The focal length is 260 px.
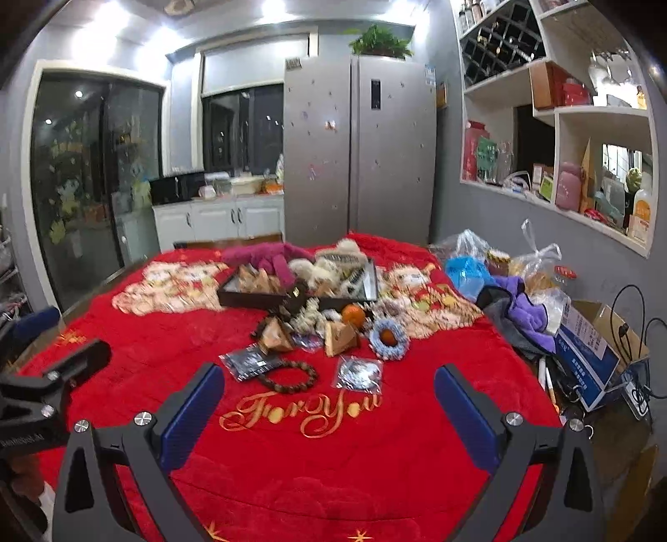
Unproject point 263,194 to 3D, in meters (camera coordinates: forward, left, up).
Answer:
(1.915, 0.522, 0.753)

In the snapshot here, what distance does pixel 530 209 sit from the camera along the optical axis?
23.60 inches

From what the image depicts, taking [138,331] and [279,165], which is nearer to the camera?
[138,331]

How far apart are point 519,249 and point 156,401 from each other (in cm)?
101.3

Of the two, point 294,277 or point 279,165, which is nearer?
point 294,277

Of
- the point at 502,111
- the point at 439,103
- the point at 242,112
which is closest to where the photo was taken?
the point at 502,111

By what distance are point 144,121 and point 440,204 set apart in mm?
2686

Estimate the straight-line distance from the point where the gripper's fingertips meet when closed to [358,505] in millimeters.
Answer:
173

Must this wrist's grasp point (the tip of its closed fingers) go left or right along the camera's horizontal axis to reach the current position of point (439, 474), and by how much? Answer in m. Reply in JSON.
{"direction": "right", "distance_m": 0.113}

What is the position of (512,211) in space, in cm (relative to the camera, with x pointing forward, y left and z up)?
(70.8, -65.6, 27.3)

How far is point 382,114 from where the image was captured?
1.180 metres

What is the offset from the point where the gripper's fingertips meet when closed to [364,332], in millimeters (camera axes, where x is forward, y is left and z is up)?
(286, -59, -38)

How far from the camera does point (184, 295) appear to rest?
1.694ft

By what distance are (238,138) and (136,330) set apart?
7.515 feet

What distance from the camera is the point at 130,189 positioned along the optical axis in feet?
6.081

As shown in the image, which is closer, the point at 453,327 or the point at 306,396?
the point at 306,396

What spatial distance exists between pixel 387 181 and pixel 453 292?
106.6 cm

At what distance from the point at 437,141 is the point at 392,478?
1.668 meters

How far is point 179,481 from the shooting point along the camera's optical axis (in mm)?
173

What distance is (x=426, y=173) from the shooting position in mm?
1318

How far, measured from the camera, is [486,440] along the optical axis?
61mm

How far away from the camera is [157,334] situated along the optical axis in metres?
0.387

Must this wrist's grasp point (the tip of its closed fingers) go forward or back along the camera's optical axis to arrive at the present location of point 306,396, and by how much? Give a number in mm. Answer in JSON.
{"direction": "forward", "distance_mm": 167}

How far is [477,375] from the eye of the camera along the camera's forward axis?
1.020ft

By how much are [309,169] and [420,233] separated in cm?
76.9

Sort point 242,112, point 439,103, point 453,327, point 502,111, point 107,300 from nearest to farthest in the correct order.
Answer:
point 453,327, point 107,300, point 502,111, point 439,103, point 242,112

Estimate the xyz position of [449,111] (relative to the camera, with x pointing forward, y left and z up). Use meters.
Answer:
(1.082, -0.689, 1.008)
